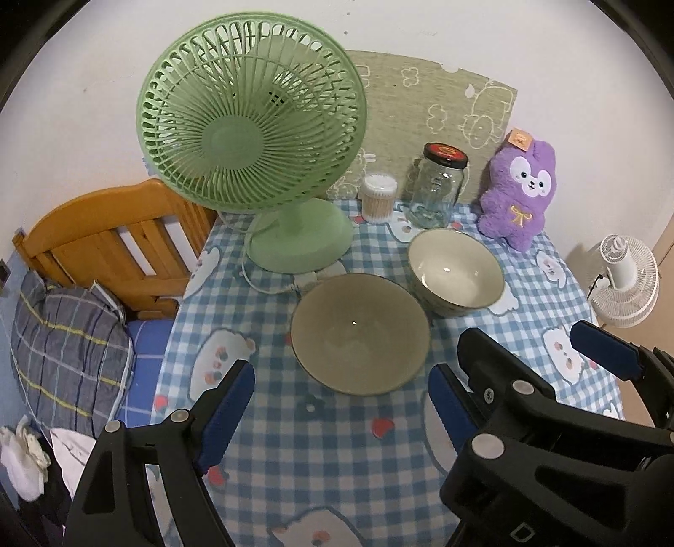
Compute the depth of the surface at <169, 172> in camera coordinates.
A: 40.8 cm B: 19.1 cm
B: 19.1 cm
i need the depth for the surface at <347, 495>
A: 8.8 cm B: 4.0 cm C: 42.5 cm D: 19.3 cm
D: 19.3 cm
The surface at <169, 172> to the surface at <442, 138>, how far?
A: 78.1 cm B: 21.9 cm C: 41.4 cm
C: 41.4 cm
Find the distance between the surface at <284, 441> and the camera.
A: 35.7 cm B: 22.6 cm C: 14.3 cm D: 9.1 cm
B: 22.6 cm
